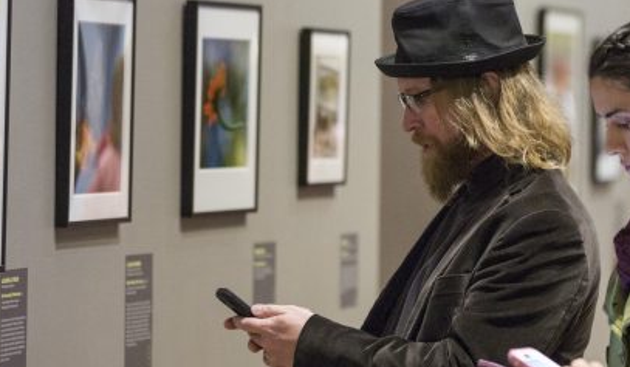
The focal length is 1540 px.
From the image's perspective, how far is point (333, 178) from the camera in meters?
5.57

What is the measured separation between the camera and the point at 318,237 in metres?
5.55

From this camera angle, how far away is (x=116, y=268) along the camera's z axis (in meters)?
4.52

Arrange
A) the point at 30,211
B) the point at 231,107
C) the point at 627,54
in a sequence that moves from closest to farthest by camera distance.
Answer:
the point at 627,54
the point at 30,211
the point at 231,107

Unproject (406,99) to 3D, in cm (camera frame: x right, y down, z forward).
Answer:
(22, -20, 377)

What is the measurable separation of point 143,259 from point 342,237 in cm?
122

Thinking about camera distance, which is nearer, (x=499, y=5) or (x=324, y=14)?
(x=499, y=5)

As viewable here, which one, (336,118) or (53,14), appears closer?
(53,14)

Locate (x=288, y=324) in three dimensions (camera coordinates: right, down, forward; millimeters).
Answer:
(-62, 334, 3669)

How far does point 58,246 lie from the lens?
426 cm

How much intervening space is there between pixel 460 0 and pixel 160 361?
1625mm

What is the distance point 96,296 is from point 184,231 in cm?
47

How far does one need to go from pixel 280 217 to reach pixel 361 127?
0.67m

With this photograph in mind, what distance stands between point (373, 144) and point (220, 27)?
1.19 metres

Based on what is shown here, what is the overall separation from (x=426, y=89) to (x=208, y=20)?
129cm

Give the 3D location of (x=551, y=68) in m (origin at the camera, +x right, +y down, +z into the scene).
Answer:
(1.15, -0.56, 7.44)

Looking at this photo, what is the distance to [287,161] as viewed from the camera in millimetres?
5336

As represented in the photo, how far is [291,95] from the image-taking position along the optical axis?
5.34m

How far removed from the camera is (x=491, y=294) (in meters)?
3.43

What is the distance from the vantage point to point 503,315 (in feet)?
11.2

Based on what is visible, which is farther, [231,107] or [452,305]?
[231,107]

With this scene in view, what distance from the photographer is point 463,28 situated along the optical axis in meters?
3.72

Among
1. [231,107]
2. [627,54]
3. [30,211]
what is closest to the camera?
[627,54]
